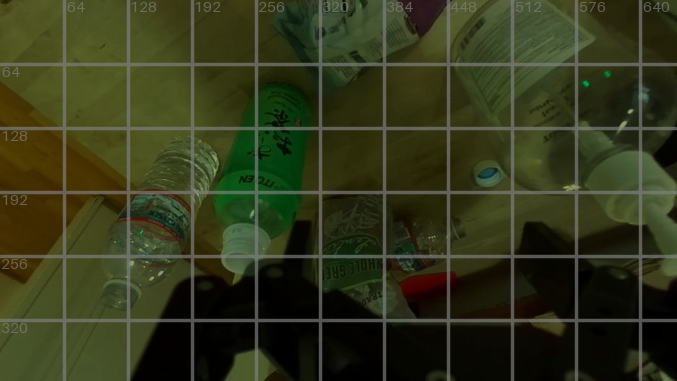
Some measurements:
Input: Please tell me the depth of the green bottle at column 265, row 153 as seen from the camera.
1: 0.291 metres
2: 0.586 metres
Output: 1
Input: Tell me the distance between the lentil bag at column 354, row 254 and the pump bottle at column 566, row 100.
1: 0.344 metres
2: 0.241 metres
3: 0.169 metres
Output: 2
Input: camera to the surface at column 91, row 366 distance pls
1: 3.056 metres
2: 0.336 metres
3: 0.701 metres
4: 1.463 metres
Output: 4
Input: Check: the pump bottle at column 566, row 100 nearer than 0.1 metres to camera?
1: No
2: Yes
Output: 1
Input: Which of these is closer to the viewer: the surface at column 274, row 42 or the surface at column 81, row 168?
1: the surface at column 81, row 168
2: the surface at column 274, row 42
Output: 2
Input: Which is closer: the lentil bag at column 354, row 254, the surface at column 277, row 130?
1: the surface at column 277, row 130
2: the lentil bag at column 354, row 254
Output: 1
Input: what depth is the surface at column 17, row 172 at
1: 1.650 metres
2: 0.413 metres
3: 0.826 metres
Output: 1
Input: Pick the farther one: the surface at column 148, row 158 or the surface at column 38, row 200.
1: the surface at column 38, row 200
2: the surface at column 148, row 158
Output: 1
